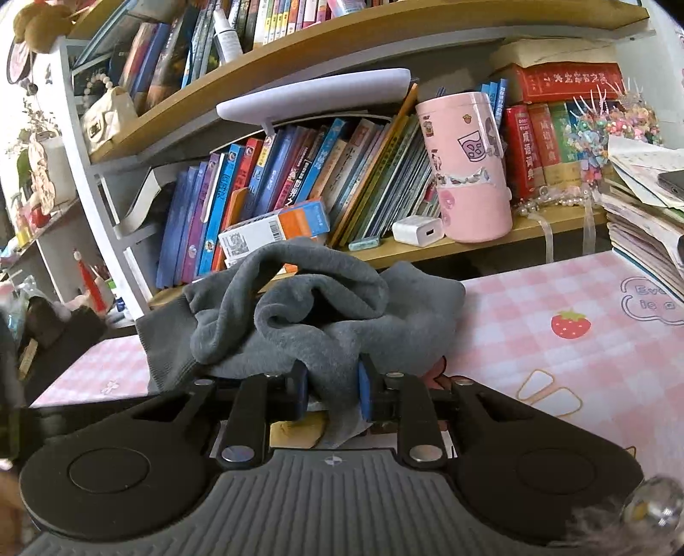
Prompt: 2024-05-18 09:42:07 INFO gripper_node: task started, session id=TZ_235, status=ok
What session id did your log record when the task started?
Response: TZ_235

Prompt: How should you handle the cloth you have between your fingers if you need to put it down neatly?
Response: Lower it gently until it rests on the table, then open the fingers slowly so it doesn't snag.

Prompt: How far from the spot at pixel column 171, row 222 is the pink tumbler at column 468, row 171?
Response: Roughly 46.6 centimeters.

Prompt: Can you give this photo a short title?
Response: Gripper holding grey fabric by a bookshelf

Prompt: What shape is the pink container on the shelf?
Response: It is roughly cylindrical, like a tall cup.

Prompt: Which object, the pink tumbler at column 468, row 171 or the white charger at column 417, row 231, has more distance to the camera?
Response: The white charger.

